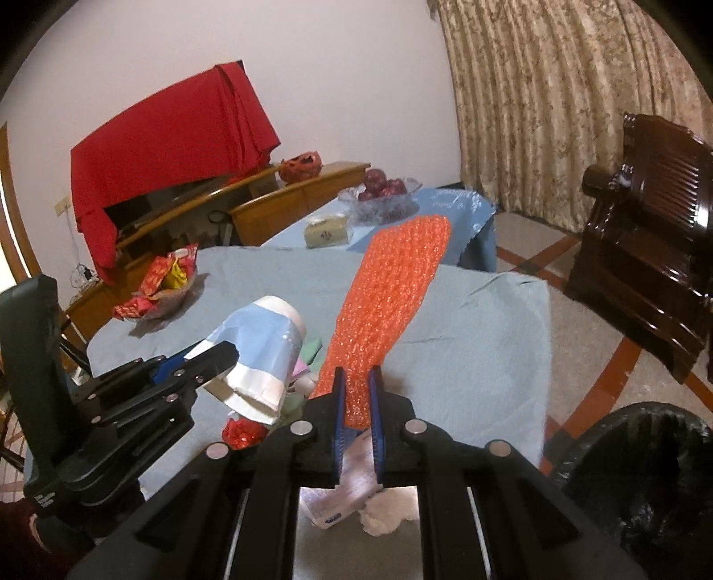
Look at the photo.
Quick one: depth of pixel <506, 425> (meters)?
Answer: 0.24
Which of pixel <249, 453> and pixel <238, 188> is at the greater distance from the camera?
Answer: pixel <238, 188>
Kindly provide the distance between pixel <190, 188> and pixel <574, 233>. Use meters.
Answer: 2.54
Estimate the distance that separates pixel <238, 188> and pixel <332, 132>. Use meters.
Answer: 0.81
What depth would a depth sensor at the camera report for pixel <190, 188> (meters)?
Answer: 1.22
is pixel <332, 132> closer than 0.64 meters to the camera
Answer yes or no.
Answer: no
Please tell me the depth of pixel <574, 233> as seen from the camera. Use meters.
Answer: 1.50
